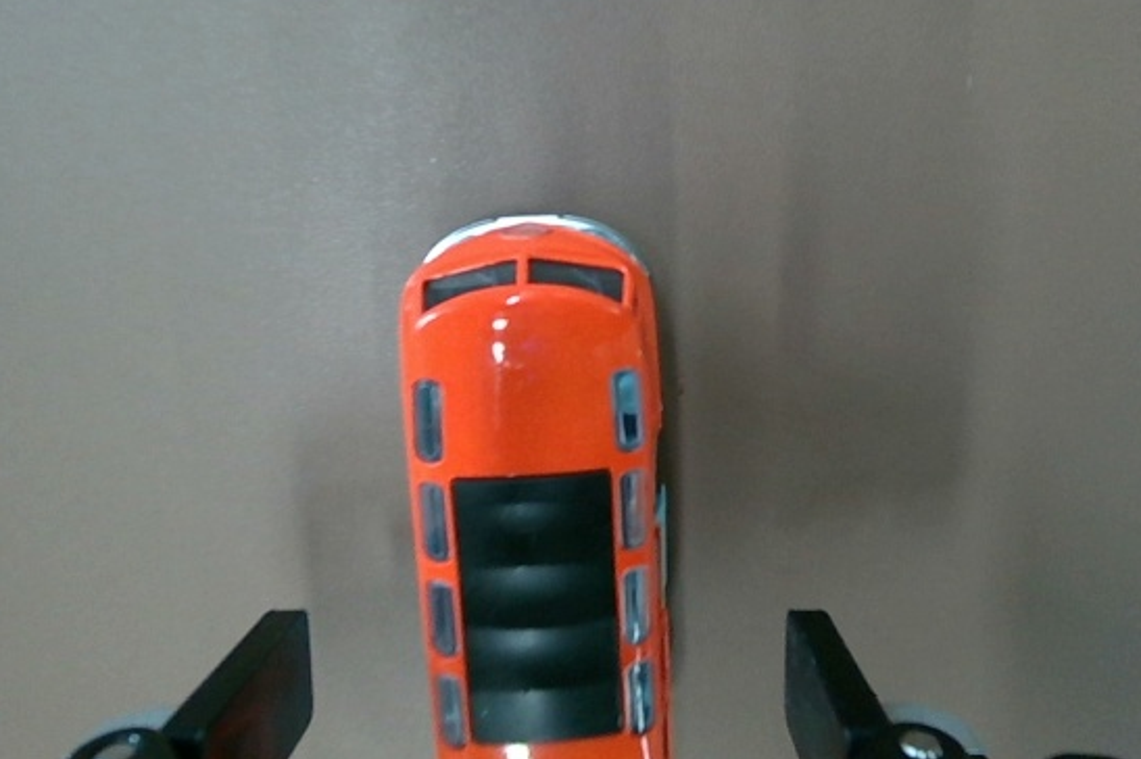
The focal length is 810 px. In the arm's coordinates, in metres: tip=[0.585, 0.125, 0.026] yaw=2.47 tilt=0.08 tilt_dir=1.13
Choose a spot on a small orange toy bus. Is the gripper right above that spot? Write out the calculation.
Small orange toy bus: at (532, 543)
Spot straight below the gripper: (550, 625)
Error right in the image ≈ -0.002 m
Error up in the image ≈ 0.027 m
Image right, in the arm's axes = (cos(yaw), sin(yaw)) = (cos(2.47), sin(2.47)) = (-0.783, 0.622)
Image up, in the arm's axes = (-sin(yaw), cos(yaw)) = (-0.622, -0.783)
Move = error right × image right + error up × image up = -0.002 × (-0.783, 0.622) + 0.027 × (-0.622, -0.783) = (-0.015, -0.022) m
Target = tip + move = (0.585, 0.125) + (-0.015, -0.022) = (0.570, 0.103) m
Distance to move = √((-0.015)² + (-0.022)²) = 0.027 m
Lined up (within 0.02 m)? 0.027 ≥ 0.02, so no
